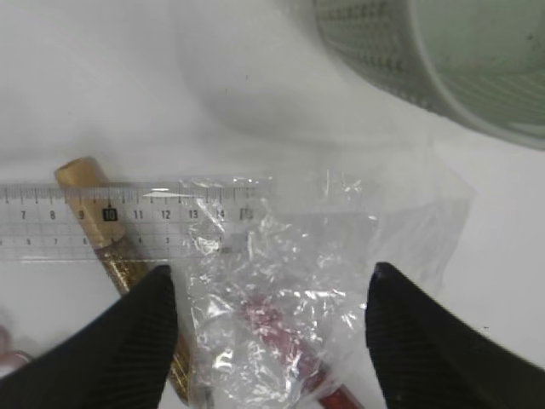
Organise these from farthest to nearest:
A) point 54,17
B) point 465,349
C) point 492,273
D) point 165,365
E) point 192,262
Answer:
point 492,273
point 192,262
point 54,17
point 165,365
point 465,349

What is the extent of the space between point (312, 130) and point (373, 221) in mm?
54

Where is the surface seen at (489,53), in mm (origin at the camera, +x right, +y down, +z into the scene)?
(91, -57, 179)

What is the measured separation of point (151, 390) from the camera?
3.79 inches

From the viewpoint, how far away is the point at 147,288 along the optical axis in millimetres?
99

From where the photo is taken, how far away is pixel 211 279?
7.21 inches

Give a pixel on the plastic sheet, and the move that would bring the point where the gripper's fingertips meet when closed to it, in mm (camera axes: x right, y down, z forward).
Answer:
[289,280], offset (8, 17, 72)

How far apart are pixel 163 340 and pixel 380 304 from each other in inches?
2.17

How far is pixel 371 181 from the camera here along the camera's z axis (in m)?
0.189

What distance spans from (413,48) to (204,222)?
0.332 ft

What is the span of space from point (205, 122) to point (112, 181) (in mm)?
43

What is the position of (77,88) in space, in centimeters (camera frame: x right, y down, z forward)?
(-7.1, -3.6, 15.2)

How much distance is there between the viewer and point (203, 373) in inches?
7.50

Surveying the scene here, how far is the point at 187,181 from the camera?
17.1 centimetres

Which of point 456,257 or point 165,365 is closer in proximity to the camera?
point 165,365

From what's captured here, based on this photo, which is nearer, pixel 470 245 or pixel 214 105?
pixel 214 105

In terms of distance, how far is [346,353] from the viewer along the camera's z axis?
21.3 cm

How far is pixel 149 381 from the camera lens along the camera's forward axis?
9.5 cm
